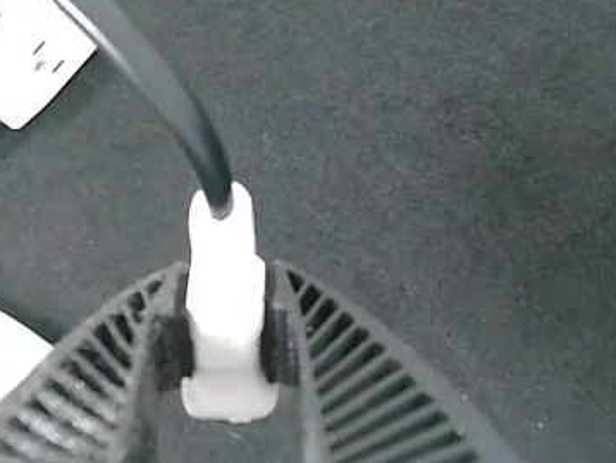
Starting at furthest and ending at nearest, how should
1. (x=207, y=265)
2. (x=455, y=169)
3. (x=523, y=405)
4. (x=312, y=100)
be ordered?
1. (x=312, y=100)
2. (x=455, y=169)
3. (x=523, y=405)
4. (x=207, y=265)

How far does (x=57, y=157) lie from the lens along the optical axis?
0.28 meters

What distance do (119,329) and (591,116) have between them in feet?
0.52

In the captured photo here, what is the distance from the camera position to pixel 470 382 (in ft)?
0.68

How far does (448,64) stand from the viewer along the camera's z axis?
24.4 cm

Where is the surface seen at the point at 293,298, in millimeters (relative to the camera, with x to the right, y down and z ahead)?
(-2, 11, 125)

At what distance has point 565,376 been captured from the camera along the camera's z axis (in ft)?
0.66

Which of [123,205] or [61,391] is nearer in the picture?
[61,391]

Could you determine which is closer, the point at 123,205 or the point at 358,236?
the point at 358,236

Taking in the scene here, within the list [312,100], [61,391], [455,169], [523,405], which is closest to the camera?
[61,391]

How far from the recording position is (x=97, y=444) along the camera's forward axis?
92 millimetres

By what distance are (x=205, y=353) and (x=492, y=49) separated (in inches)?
6.11

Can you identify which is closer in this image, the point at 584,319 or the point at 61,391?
the point at 61,391

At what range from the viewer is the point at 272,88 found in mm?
261

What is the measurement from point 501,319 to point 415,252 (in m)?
0.03

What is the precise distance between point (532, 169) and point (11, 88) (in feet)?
0.60

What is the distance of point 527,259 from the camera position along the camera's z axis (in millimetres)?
215

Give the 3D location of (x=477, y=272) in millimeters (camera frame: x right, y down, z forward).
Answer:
(46, 11, 217)

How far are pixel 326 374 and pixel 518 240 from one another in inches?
4.92

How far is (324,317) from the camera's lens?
0.401ft

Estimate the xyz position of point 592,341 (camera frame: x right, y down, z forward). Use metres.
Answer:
(0.072, 0.028, 0.202)

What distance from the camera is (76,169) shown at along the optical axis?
10.80 inches

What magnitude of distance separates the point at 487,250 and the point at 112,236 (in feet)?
0.40
